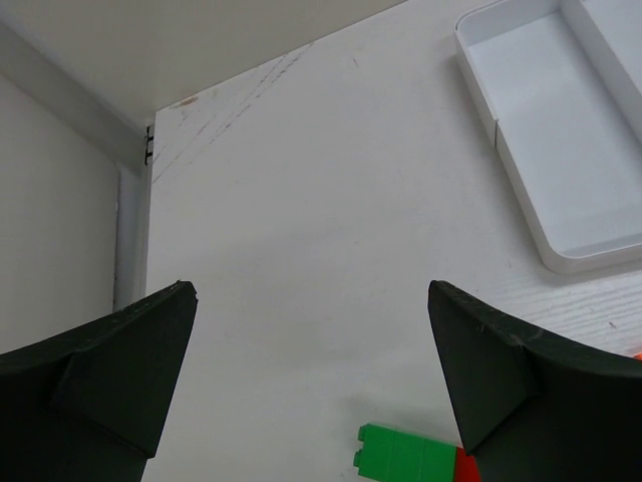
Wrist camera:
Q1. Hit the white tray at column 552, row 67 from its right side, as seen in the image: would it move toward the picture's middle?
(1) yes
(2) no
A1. (1)

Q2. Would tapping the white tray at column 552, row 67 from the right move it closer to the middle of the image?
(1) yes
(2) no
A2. (1)

